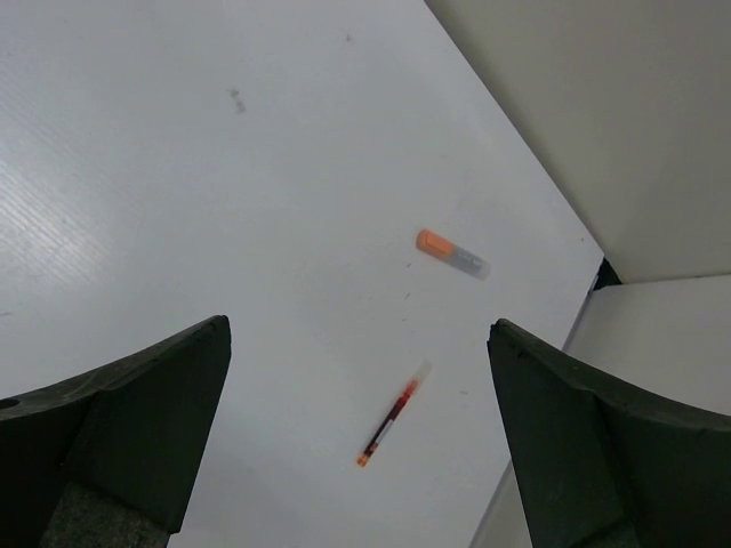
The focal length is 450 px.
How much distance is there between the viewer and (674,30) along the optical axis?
465 millimetres

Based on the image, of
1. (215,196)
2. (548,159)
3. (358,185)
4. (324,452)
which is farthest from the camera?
(548,159)

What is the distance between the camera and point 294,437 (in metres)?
0.450

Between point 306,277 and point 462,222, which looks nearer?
point 306,277

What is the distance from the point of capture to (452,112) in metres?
0.606

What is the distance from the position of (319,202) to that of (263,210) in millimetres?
64

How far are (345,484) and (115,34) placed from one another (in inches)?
19.31

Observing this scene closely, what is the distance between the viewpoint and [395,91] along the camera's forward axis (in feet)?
1.829

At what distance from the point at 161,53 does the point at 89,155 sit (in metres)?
0.121

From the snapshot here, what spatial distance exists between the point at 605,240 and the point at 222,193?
61.1 cm

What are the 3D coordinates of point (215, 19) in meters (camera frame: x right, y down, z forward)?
(-0.162, -0.253, 0.448)

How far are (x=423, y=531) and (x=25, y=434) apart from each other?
0.545 meters

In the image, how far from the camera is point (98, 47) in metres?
0.392

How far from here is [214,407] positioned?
0.137 metres

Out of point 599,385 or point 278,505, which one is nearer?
point 599,385

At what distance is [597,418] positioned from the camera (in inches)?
3.00

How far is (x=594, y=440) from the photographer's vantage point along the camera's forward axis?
0.077 metres

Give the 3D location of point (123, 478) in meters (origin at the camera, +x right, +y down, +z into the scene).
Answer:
(-0.050, 0.042, 0.088)

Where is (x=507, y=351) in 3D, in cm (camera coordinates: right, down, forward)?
(3.8, 2.3, 12.8)

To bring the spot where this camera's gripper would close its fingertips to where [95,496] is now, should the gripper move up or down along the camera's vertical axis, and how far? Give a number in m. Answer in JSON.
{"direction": "down", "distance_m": 0.021}

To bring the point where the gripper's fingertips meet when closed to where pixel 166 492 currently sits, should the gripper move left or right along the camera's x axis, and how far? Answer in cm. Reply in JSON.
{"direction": "left", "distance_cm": 4.4}

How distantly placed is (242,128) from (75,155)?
0.149m

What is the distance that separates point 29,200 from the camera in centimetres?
35.6

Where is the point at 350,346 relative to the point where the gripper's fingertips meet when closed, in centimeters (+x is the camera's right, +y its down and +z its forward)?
(-2.2, 6.4, 34.4)

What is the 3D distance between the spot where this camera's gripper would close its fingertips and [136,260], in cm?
31.9

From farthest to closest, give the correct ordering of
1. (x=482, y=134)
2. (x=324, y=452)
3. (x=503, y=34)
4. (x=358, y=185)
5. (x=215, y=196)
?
(x=482, y=134) → (x=503, y=34) → (x=358, y=185) → (x=324, y=452) → (x=215, y=196)

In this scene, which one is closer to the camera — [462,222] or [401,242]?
[401,242]
